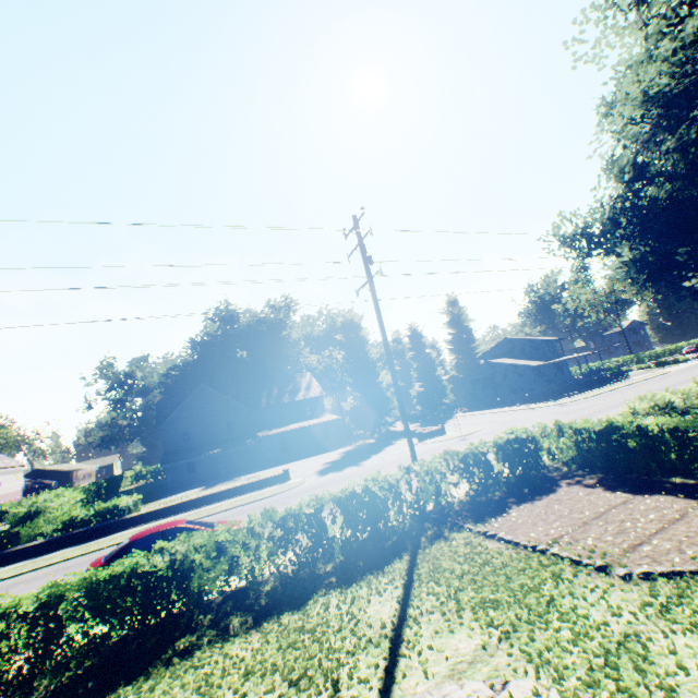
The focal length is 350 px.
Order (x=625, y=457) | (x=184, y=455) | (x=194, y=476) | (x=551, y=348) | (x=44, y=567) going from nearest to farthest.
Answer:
(x=625, y=457), (x=44, y=567), (x=184, y=455), (x=194, y=476), (x=551, y=348)

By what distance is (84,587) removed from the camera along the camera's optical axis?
7.57m

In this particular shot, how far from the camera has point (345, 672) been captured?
5598mm

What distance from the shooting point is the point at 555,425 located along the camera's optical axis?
43.1ft

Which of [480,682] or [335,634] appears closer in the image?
[480,682]

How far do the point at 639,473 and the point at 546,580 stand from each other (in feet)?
21.7

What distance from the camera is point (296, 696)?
5336 mm

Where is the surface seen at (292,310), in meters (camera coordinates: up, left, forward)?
(6.95, 10.09, 62.69)

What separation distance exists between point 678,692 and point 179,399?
48.7 metres

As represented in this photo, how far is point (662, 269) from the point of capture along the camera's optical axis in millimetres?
23375

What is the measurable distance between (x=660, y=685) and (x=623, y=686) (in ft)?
1.35

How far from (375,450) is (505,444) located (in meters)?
19.7

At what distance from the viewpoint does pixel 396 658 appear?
5598mm

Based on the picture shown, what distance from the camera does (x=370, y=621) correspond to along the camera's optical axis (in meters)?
6.69

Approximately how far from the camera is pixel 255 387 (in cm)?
4912

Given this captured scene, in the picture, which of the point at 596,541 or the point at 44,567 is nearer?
the point at 596,541

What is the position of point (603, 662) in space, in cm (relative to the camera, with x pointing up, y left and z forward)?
(-420, -341, 468)

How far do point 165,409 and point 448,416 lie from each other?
38.0 meters

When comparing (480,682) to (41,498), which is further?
(41,498)

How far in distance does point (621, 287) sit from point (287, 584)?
87089mm

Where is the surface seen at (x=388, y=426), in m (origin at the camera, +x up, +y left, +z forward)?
(-9.48, -4.84, 42.44)

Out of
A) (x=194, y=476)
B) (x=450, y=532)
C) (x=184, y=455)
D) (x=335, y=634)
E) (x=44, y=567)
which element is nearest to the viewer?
(x=335, y=634)

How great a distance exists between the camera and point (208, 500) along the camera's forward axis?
23.1m
